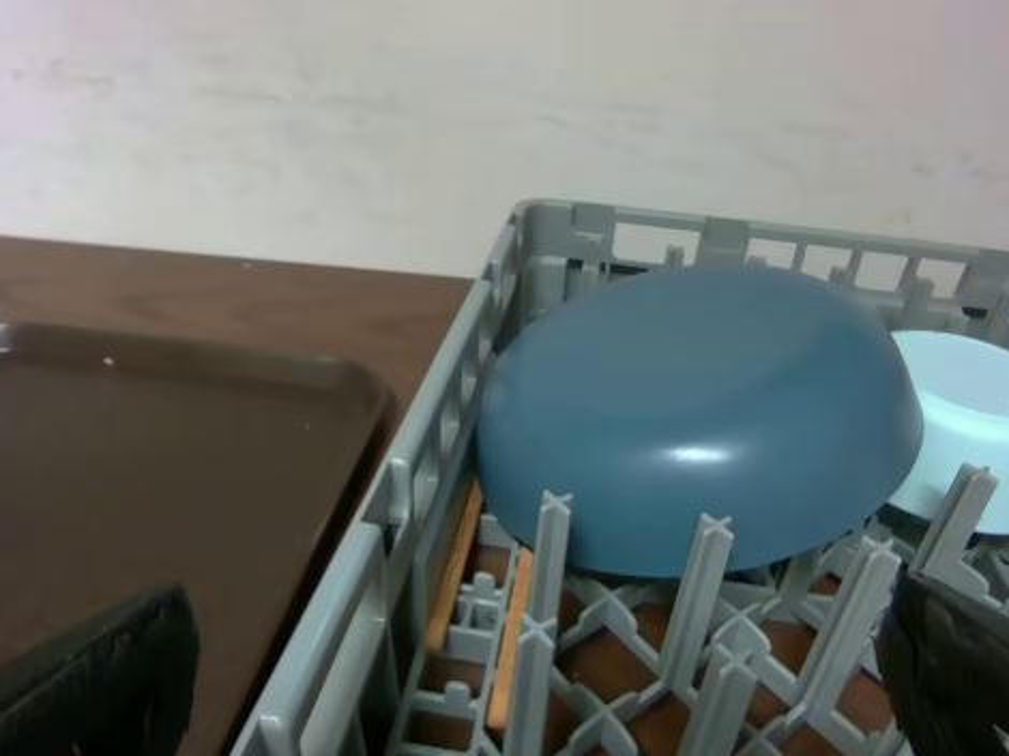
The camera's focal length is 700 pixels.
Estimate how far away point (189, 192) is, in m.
0.592
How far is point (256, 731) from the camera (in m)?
0.150
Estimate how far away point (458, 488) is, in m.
0.299
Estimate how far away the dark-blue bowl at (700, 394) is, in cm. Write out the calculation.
True span ~ 17.6 cm
Opposite edges: (480, 446), (914, 394)
Span in pixels = sqrt((914 - 480)**2 + (446 - 394)**2) = 437 px
Depth = focal length * true span / span in pixels = 700 * 17.6 / 437 = 28.2 cm
